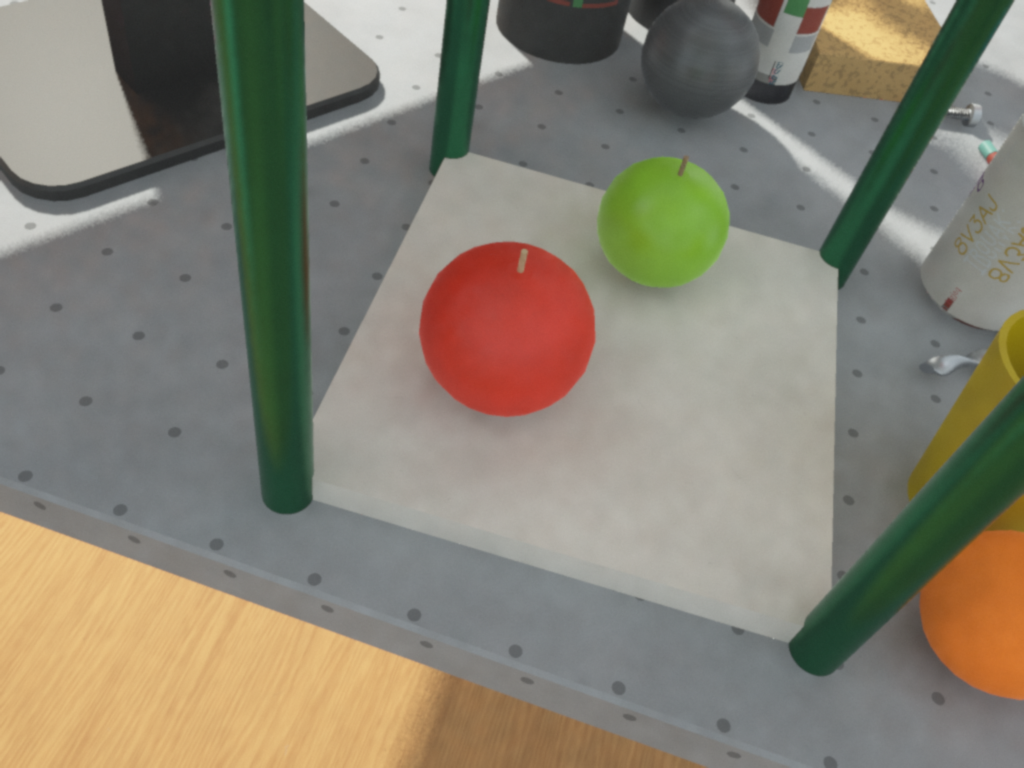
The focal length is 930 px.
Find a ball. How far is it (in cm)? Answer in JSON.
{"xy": [700, 57], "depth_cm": 54.1}
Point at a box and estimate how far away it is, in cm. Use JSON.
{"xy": [870, 48], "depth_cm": 63.1}
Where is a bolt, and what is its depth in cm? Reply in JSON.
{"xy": [966, 114], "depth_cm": 63.4}
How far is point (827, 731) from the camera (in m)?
0.349
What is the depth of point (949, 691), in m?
0.367
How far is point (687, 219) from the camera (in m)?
0.423
